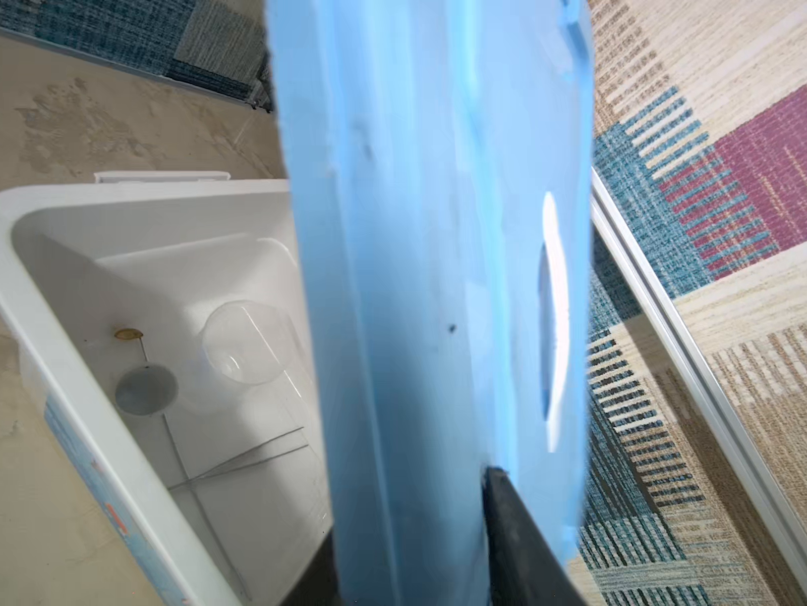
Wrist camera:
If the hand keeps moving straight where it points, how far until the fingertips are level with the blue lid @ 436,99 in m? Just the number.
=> 0.006
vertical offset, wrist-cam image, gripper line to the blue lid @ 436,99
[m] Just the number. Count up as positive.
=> +0.090
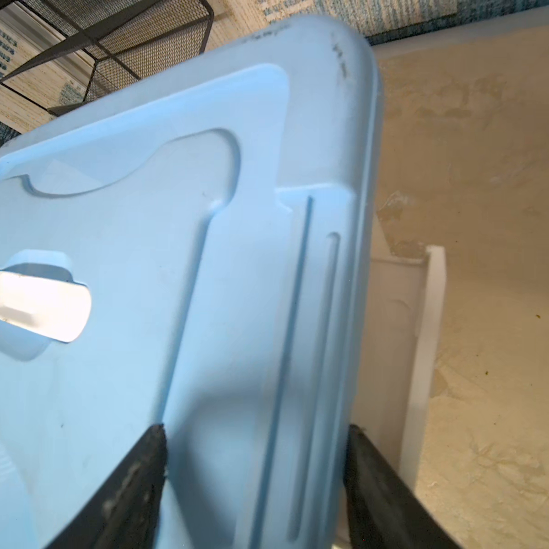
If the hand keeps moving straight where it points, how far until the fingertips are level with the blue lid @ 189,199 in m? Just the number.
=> 0.059
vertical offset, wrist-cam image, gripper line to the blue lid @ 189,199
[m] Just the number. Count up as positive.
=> +0.056
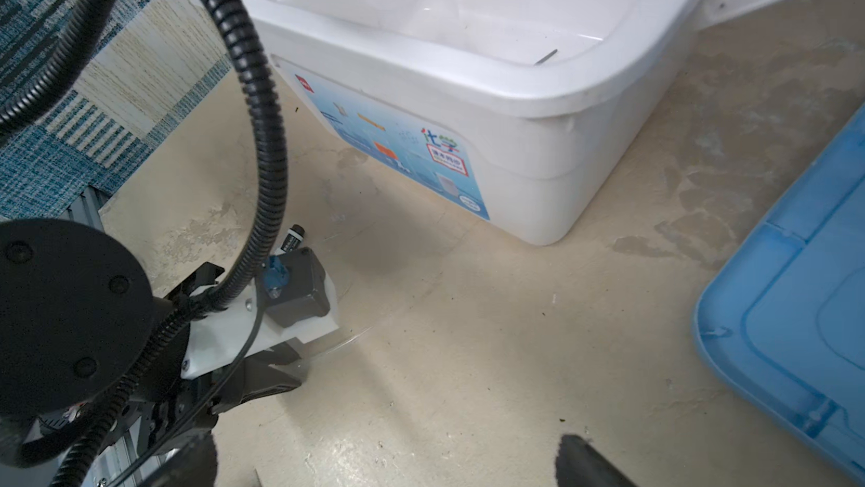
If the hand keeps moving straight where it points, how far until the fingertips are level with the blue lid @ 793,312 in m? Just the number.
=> 0.097
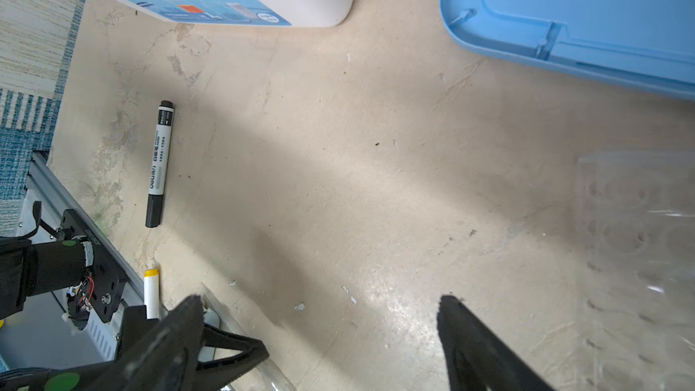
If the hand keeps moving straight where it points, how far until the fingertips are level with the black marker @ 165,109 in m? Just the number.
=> 0.262
